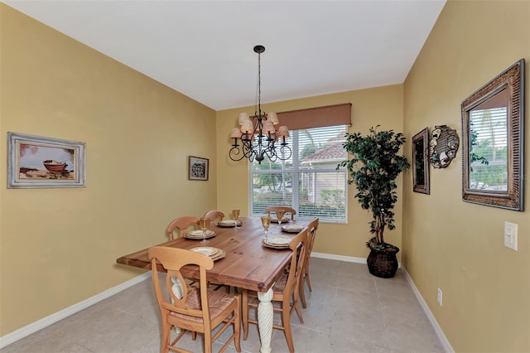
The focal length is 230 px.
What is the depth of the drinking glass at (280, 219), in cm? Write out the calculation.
Edge pixels: (282, 210), (280, 230)
Actual size ≈ 24.1 cm
Size in the image = √((282 - 280)² + (230 - 210)²) = 20 px
Distance = focal length × actual size / size in the image = 230 × 24.1 / 20 = 277.1 cm
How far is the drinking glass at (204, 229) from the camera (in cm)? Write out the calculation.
Edge pixels: (204, 218), (204, 243)
Actual size ≈ 23.0 cm
Size in the image = 243 - 218 = 25 px
Distance = focal length × actual size / size in the image = 230 × 23.0 / 25 = 211.6 cm
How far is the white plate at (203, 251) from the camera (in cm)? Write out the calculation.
Edge pixels: (190, 249), (218, 252)
Actual size ≈ 21.1 cm
Size in the image = √((218 - 190)² + (252 - 249)²) = 28 px
Distance = focal length × actual size / size in the image = 230 × 21.1 / 28 = 173.3 cm
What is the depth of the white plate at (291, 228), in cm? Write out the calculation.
Edge pixels: (281, 228), (304, 228)
Actual size ≈ 25.1 cm
Size in the image = 304 - 281 = 23 px
Distance = focal length × actual size / size in the image = 230 × 25.1 / 23 = 251.0 cm
